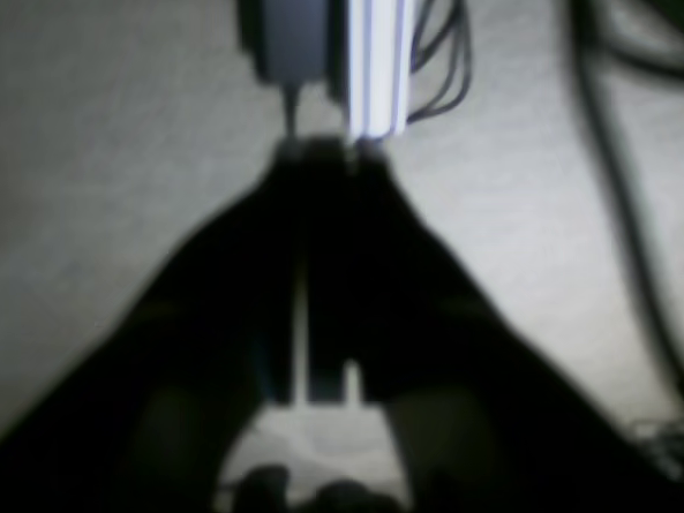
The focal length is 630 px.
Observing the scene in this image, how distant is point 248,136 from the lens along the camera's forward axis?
0.683m

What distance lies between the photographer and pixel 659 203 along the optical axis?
89.0cm

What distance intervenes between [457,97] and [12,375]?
73.8cm

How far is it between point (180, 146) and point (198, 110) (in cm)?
5.1

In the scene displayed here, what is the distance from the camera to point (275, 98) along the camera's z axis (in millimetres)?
652

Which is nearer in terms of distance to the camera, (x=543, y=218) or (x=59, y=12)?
(x=59, y=12)

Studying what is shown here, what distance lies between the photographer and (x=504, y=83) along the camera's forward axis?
0.713 metres

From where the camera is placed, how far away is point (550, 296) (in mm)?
1029

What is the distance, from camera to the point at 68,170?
26.52 inches

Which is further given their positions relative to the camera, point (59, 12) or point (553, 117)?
point (553, 117)

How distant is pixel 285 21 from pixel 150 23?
13.4 centimetres

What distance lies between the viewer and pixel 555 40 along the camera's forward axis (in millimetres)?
687

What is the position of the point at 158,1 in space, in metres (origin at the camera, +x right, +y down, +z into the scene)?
(-0.168, -0.233, 0.560)

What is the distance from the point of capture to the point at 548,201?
2.839 feet

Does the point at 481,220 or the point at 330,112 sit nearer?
the point at 330,112

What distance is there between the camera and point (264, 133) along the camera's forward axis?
0.681m

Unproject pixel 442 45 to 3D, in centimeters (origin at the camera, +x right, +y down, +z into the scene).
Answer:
(10.7, -22.6, 66.3)

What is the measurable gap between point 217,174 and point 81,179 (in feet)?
0.489

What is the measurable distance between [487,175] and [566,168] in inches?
4.34

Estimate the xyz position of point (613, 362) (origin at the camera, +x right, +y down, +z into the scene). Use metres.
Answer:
(0.513, 0.200, 1.206)

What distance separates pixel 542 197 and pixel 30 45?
642 millimetres
